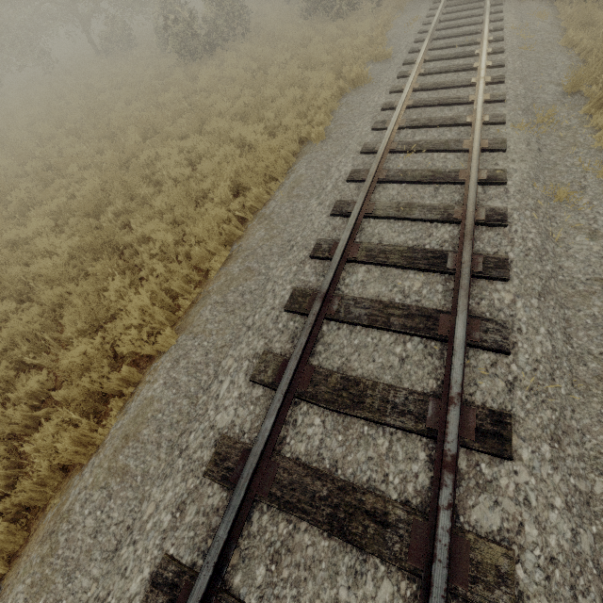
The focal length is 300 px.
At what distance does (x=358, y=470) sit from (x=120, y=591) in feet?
7.16

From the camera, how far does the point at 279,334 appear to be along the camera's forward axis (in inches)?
145

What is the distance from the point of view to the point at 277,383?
3244 millimetres

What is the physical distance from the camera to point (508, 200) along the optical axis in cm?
437

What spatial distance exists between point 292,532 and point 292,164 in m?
6.89

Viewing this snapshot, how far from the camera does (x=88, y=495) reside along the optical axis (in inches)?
123

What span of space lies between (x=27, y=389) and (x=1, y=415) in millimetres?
440

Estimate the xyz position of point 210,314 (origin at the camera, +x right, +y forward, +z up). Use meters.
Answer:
(-1.32, 4.36, -0.18)

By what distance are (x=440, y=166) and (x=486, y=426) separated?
4.38m

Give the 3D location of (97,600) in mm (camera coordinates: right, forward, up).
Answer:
(-1698, 2510, -2490)

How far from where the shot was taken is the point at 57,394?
444 cm

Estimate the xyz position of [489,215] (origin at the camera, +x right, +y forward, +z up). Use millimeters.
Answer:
(2603, 4176, 1194)

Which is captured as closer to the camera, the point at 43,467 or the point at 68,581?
the point at 68,581

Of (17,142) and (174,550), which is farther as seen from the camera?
(17,142)

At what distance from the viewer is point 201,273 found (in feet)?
18.0

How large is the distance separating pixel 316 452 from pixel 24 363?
5.32 meters

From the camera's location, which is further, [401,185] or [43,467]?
[401,185]

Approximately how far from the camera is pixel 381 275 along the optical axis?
397cm

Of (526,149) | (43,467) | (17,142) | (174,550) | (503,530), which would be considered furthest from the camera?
(17,142)

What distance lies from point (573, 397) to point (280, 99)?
10.4 metres

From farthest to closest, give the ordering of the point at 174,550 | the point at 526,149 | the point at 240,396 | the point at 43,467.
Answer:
the point at 526,149, the point at 43,467, the point at 240,396, the point at 174,550

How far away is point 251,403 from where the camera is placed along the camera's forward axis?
322 centimetres

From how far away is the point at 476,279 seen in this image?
3.64 meters
